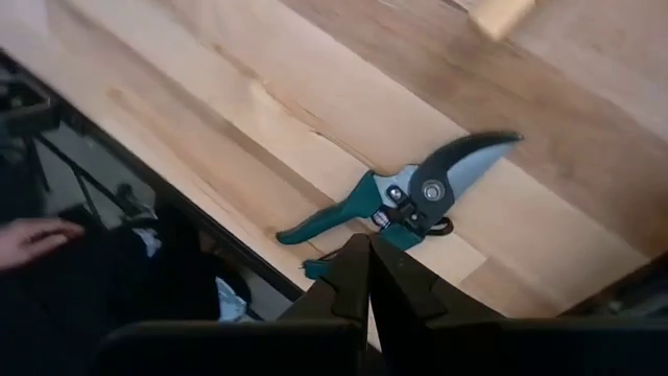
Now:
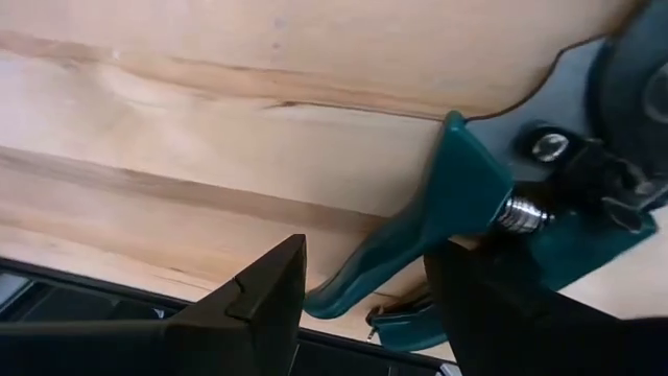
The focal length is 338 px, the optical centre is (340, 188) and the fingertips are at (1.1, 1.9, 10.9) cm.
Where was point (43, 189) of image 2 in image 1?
[178, 111]
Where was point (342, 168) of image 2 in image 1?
[327, 168]
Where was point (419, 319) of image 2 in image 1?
[327, 264]
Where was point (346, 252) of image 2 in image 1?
[309, 212]
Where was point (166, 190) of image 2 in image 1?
[239, 139]
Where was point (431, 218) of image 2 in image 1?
[348, 206]
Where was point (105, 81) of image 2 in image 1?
[251, 87]
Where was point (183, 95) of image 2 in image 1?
[278, 107]
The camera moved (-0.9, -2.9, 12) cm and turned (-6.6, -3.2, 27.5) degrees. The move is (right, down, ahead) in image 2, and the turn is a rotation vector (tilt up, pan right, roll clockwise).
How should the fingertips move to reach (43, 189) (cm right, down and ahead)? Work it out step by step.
Match in image 1: (178, 111)
Lens distortion: small
Without the rotation = (178, 111) rotated by (6.6, 3.2, -27.5) degrees = (171, 153)
Disparity in x = 171 − 43 = 128 px
Pixels from centre = 171 − 340 = -169 px
Depth = (focal length × move right − pixels from centre × move ahead) / disparity = (338 × (-0.9) − (-169) × 12) / 128 = (-304.2 − (-2028)) / 128 = 1723.8 / 128 = 13.5 cm
Right of the camera ≈ -12.1 cm
Down from the camera ≈ 0.0 cm
Offset = (right, down, depth) − fingertips = (-12.1, 0.0, 13.5) − (1.1, 1.9, 10.9) = (-13.2, -1.9, 2.6) cm
If I closed now, would that point be between the fingertips? no
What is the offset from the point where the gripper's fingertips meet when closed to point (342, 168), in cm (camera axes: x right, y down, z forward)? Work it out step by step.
Match in image 1: (327, 168)
Lens distortion: small
Without the rotation = (327, 168) rotated by (6.6, 3.2, -27.5) degrees = (328, 134)
Disparity in y = 134 − 168 = -34 px
Pixels from centre = 134 − 188 = -54 px
Depth = (focal length × move down − pixels from centre × move ahead) / disparity = (338 × (-2.9) − (-54) × 12) / (-34) = (-980.2 − (-648)) / (-34) = -332.2 / (-34) = 9.8 cm
Right of the camera = (x − centre x) × depth / focal length = (342 − 340) × 9.8 / 338 = 0.1 cm
Down from the camera = (y − centre y) × depth / focal length = (168 − 188) × 9.8 / 338 = -0.6 cm
Offset = (right, down, depth) − fingertips = (0.1, -0.6, 9.8) − (1.1, 1.9, 10.9) = (-1.0, -2.5, -1.1) cm
If I closed now, would that point be between the fingertips? no
